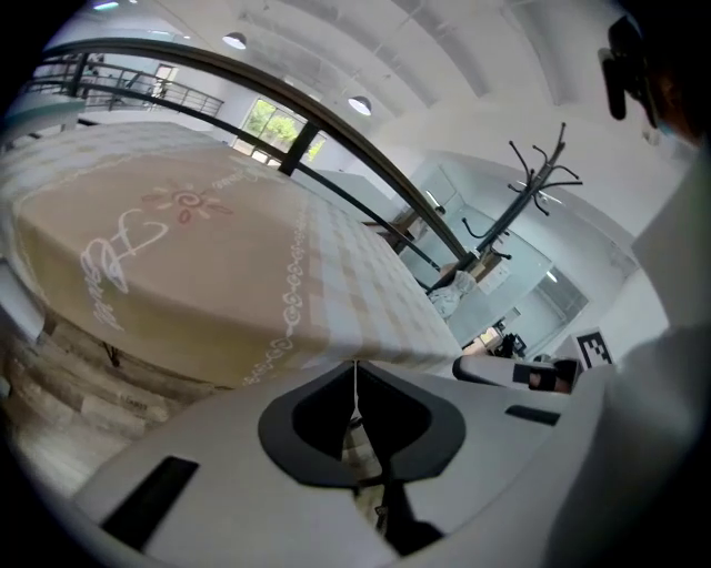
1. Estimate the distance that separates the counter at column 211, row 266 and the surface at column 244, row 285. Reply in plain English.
A straight line from the counter at column 211, row 266 to the surface at column 244, row 285 would be 1.3 inches long.
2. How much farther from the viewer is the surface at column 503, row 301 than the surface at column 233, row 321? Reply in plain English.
From the viewpoint, the surface at column 503, row 301 is farther than the surface at column 233, row 321 by approximately 89.9 inches.
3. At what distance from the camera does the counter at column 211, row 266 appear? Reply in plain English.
The counter at column 211, row 266 is at a depth of 4.6 inches.
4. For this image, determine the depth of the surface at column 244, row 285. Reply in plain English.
The photo places the surface at column 244, row 285 at a depth of 5.1 inches.
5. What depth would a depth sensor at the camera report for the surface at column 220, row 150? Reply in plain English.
Relative to the camera, the surface at column 220, row 150 sits at a depth of 12.3 inches.
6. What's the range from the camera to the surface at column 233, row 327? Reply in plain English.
The depth of the surface at column 233, row 327 is 4.2 inches.
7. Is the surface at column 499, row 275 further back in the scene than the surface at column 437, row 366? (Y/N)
Y
